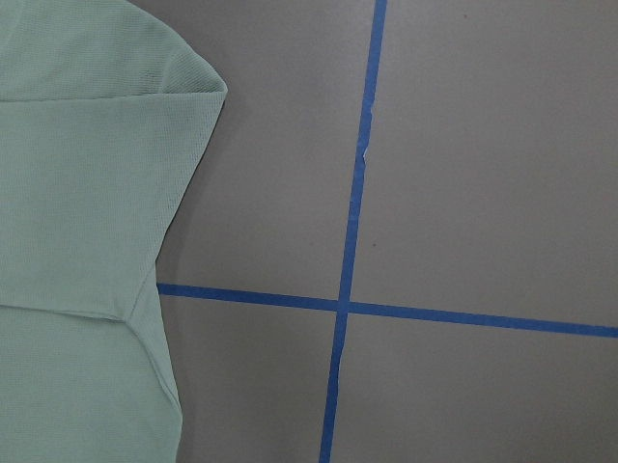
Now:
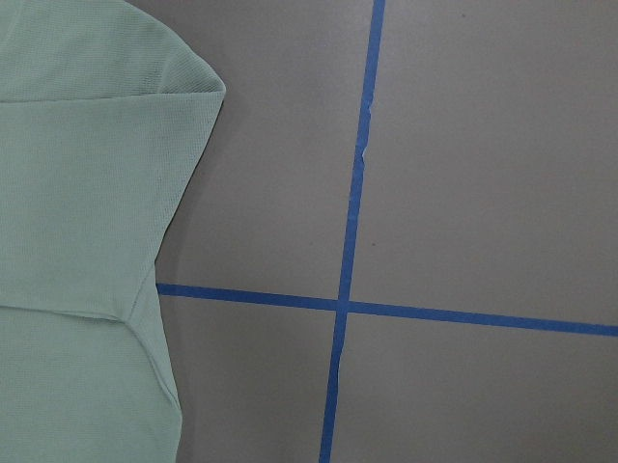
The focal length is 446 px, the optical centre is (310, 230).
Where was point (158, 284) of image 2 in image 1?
[159, 283]
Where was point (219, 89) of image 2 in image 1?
[220, 89]
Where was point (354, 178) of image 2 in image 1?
[355, 179]
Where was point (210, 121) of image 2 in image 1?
[211, 121]
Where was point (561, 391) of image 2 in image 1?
[561, 392]
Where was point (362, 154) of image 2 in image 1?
[363, 155]
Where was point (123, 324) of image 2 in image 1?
[123, 324]
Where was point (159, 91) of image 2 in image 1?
[160, 90]
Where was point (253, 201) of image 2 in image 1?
[254, 201]
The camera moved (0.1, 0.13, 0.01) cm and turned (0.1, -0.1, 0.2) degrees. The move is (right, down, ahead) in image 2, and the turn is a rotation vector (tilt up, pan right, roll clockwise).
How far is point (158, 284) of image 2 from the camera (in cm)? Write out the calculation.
In image 1: (159, 283)
Lens distortion: small
With the camera's turn undone = (159, 283) rotated by (-0.1, 0.1, -0.2) degrees = (160, 284)
Shift in x = 160 - 158 = 2 px, too small to triangulate
Depth ≈ 38.1 cm
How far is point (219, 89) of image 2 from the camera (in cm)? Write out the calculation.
In image 1: (220, 89)
Lens distortion: small
With the camera's turn undone = (220, 89) rotated by (-0.1, 0.1, -0.2) degrees = (220, 90)
Shift in x = 220 - 219 = 1 px, too small to triangulate
Depth ≈ 37.7 cm
